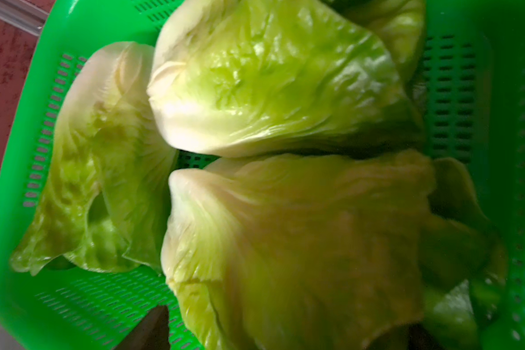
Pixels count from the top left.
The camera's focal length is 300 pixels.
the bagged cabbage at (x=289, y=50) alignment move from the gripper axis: right by 0.6 cm / up by 6.9 cm
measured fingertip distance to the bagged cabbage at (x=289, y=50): 9.3 cm
